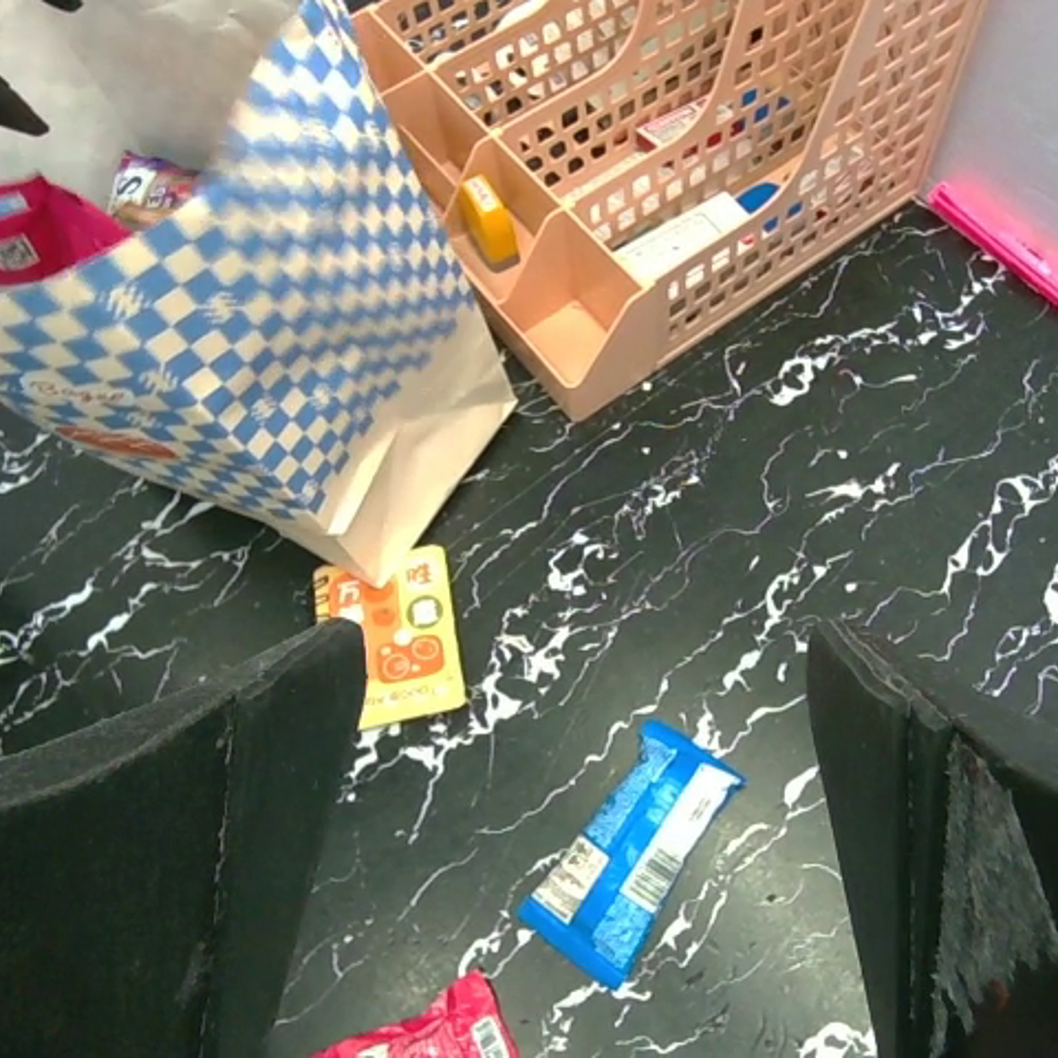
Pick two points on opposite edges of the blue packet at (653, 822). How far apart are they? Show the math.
Real span ~ 12.7 cm
Opposite edges: (564, 955), (704, 749)
Span in the image = sqrt((704 - 564)**2 + (955 - 749)**2) = 249 px
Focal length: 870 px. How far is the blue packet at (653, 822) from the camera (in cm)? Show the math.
Distance from the camera = focal length * real span / span in the image = 870 * 12.7 / 249 = 44.4 cm
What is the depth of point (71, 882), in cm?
6.8
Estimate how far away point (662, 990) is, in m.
0.440
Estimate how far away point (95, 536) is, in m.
0.555
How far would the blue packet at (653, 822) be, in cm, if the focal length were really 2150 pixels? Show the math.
Distance from the camera = focal length * real span / span in the image = 2150 * 12.7 / 249 = 109.7 cm
